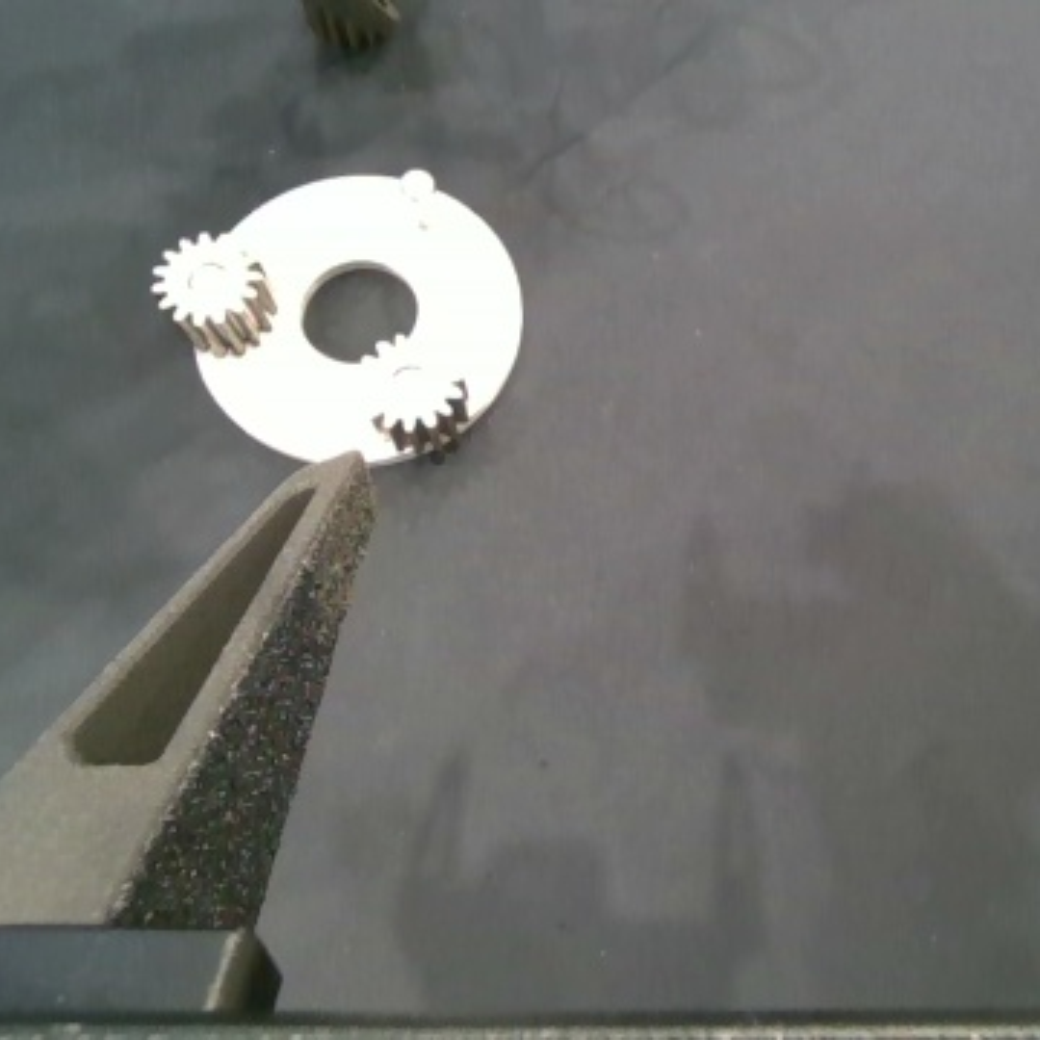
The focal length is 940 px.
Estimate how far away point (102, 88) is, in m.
0.434
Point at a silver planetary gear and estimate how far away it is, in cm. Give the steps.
Location: (209, 278)
Edge pixels: (179, 248), (256, 339)
Apparent span = sqrt((256 - 179)**2 + (339 - 248)**2) = 119 px
Real span ~ 4.7 cm
Distance from the camera = focal length * real span / apparent span = 940 * 4.7 / 119 = 37.1 cm
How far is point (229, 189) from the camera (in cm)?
42.3
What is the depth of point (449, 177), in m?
0.433
